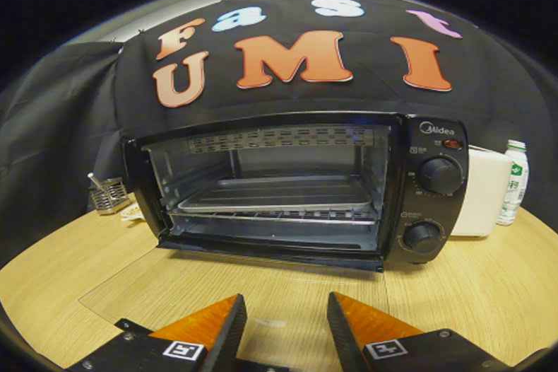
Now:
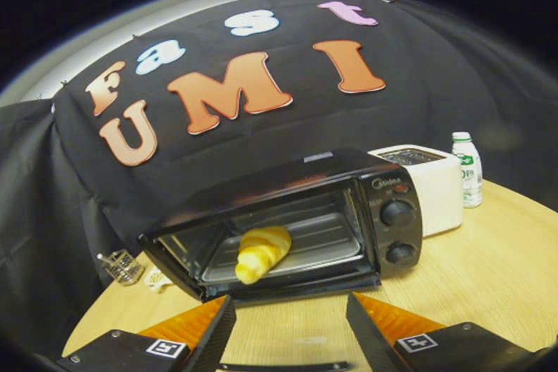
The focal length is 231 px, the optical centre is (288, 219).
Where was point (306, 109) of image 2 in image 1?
[363, 90]
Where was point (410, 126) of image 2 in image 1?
hidden
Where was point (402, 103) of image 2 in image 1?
[458, 108]
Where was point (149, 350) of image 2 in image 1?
on the gripper
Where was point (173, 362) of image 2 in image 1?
on the gripper
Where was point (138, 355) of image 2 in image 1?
on the gripper
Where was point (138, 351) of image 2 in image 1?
on the gripper
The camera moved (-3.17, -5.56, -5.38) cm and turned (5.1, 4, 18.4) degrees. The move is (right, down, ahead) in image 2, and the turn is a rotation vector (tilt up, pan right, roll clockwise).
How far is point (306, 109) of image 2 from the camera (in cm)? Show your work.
Match in image 1: (363, 90)
Lens distortion: too large to triangulate
Depth ≈ 69.7 cm
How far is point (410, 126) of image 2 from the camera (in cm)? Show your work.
Match in image 1: hidden, so can't triangulate
Depth ≈ 69.7 cm
